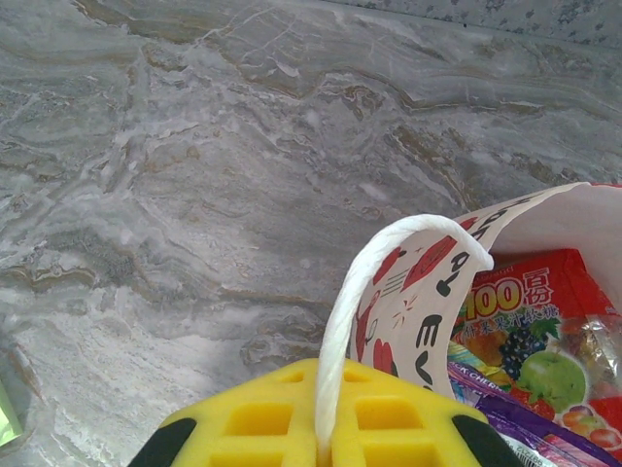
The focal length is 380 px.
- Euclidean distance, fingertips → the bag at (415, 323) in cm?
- 7.9 centimetres.
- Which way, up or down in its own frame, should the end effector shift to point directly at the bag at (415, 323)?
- Down.
